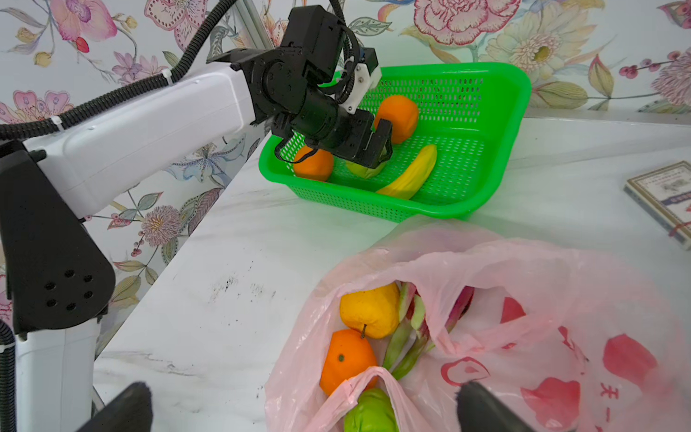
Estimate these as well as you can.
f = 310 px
Query: Between the basket at (494, 101) and the fruit at (371, 431), how far is it?
Result: Approx. 44.7 cm.
Query: Is the basket at (494, 101) nearer the camera than the fruit at (371, 431) is?
Result: No.
Query: Between pixel (324, 145) and the bag at (591, 296), which is nearer the lens?
Result: The bag at (591, 296).
